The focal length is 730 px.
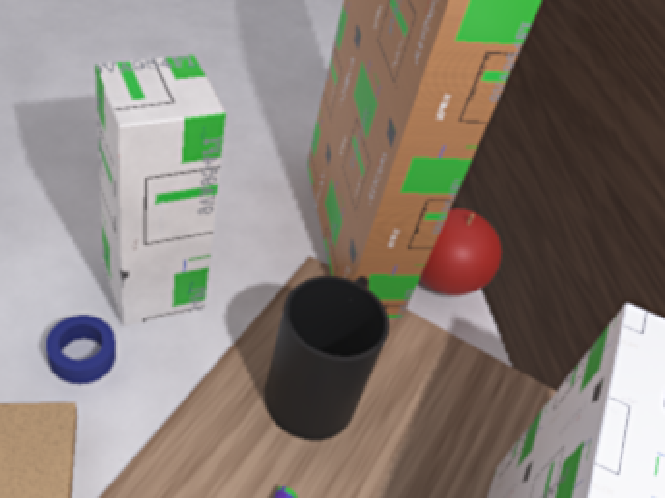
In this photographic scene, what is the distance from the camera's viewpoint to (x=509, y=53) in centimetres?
43.9

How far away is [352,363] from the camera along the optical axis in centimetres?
45.9

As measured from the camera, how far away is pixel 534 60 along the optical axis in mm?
1205

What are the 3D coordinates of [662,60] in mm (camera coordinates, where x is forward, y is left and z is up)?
(926, -394, 228)

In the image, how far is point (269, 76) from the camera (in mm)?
839

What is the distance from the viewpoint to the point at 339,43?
623 mm

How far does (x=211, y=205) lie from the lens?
50.4cm

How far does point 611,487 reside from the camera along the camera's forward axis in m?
0.33

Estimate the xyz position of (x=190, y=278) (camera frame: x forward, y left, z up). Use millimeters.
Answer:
(553, 111, -23)

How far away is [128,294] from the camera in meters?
0.54

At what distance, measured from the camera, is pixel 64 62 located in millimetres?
784
